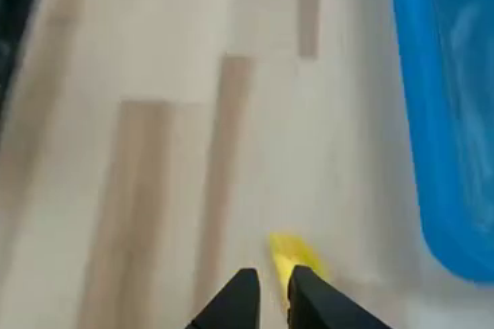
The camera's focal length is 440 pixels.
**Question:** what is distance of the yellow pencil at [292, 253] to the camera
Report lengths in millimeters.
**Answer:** Its depth is about 166 millimeters.

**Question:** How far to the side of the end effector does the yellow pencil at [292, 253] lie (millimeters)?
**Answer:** For the yellow pencil at [292, 253]: 13 millimeters to the right.

